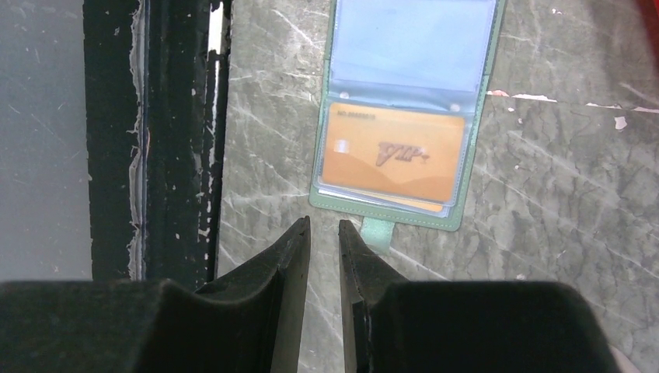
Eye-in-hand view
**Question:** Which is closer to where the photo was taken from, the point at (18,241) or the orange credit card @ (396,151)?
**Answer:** The orange credit card @ (396,151), by the look of it.

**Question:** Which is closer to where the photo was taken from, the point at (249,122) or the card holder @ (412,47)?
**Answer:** The card holder @ (412,47), by the look of it.

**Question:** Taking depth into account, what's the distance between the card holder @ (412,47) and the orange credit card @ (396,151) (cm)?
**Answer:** About 6.5 cm apart.

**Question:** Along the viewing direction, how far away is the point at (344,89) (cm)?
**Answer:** Around 22.0 cm.

